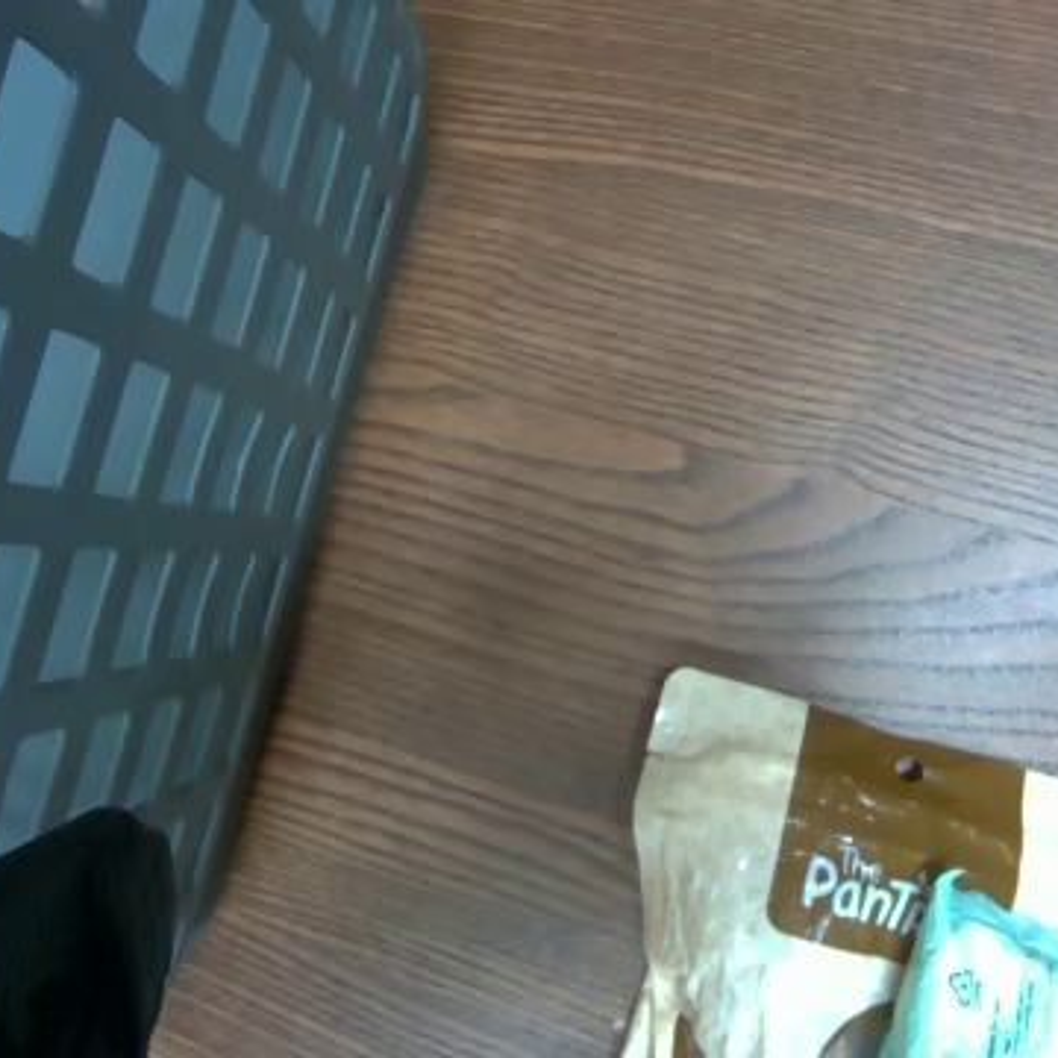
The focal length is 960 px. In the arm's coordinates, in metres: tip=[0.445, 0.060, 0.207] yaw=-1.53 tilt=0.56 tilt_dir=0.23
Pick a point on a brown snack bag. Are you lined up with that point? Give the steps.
Brown snack bag: pixel (809, 812)
Where the gripper would land: (691, 704)
Error right in the image ≈ 0.035 m
Error up in the image ≈ -0.029 m
Image right, in the arm's axes = (cos(yaw), sin(yaw)) = (cos(-1.53), sin(-1.53)) = (0.041, -0.999)
Image up, in the arm's axes = (-sin(yaw), cos(yaw)) = (0.999, 0.041)
Move = error right × image right + error up × image up = 0.035 × (0.041, -0.999) + (-0.029) × (0.999, 0.041) = (-0.028, -0.036) m
Goal = tip + move = (0.445, 0.060) + (-0.028, -0.036) = (0.417, 0.024) m
Length of the move = √((-0.028)² + (-0.036)²) = 0.046 m
Lined up (within 0.02 m)? 0.046 ≥ 0.02, so no
